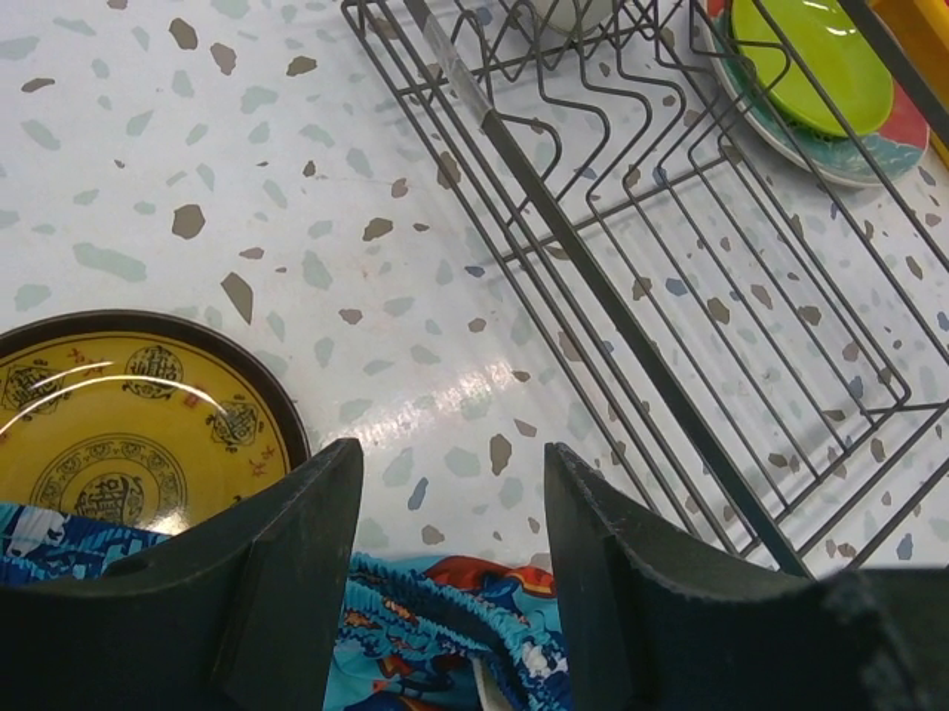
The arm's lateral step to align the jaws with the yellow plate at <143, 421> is 135 mm to the left.
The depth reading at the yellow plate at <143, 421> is 241 mm.
